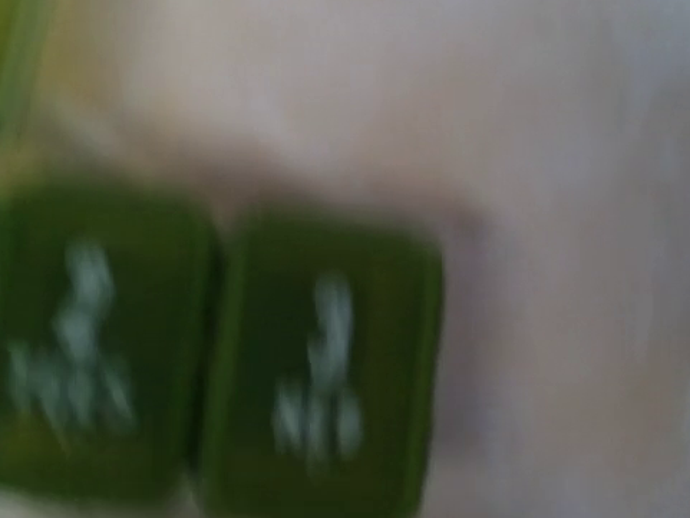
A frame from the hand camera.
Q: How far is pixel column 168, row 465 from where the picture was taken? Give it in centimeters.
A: 8.3 cm.
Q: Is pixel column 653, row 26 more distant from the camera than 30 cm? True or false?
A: False.
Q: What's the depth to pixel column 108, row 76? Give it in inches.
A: 4.5 in.
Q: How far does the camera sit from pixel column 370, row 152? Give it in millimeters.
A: 120 mm.
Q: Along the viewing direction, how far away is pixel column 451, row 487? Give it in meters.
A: 0.116 m.
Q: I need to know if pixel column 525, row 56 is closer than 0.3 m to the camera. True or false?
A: True.
